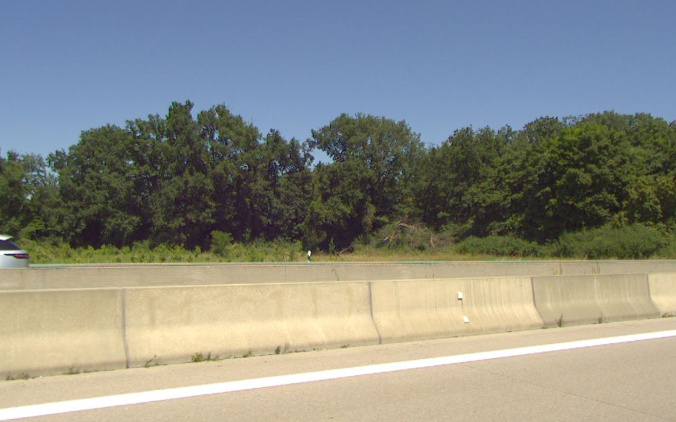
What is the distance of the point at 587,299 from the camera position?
11526mm

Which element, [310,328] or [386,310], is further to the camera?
[386,310]

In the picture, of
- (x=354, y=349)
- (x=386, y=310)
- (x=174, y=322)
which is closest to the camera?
(x=174, y=322)

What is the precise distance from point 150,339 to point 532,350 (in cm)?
480

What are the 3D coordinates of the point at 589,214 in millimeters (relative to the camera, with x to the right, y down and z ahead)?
(27859, 520, 71766)

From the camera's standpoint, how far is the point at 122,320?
6.41m

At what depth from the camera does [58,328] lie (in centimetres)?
606

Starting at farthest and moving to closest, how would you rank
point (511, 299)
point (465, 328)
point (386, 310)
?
1. point (511, 299)
2. point (465, 328)
3. point (386, 310)

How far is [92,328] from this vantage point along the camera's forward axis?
242 inches

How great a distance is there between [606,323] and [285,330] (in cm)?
604

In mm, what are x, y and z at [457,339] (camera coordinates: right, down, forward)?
(1615, 1712, 8555)

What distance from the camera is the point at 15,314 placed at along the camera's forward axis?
5.80 meters

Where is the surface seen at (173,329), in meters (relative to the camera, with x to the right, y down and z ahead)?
(-1.90, 1.31, 6.80)

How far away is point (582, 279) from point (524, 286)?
169 centimetres

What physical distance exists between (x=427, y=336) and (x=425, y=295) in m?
0.80

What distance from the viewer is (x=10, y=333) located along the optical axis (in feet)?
18.6

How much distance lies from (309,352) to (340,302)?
3.69ft

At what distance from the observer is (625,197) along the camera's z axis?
6984 centimetres

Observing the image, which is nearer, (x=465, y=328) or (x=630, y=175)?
(x=465, y=328)

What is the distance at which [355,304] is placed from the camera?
8421 millimetres

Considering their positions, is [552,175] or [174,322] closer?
[174,322]

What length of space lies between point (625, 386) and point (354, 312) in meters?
3.31

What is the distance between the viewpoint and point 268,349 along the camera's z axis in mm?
7329
